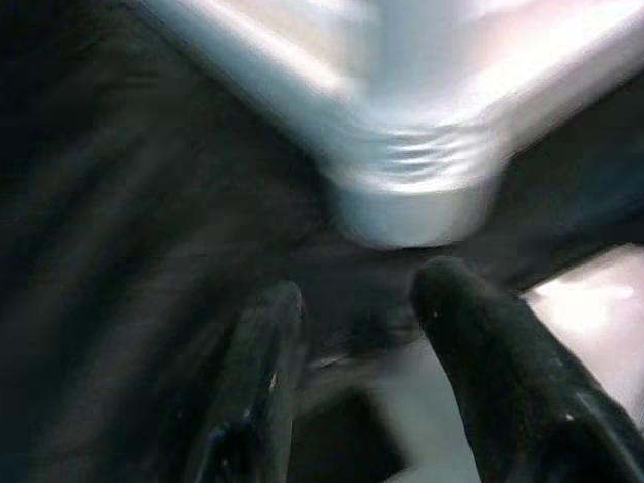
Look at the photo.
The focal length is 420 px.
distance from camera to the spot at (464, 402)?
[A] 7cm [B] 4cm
[A] 7cm
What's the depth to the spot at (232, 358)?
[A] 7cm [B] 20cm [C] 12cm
[A] 7cm
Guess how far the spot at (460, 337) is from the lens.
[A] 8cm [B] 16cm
[A] 8cm
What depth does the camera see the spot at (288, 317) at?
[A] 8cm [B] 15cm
[A] 8cm
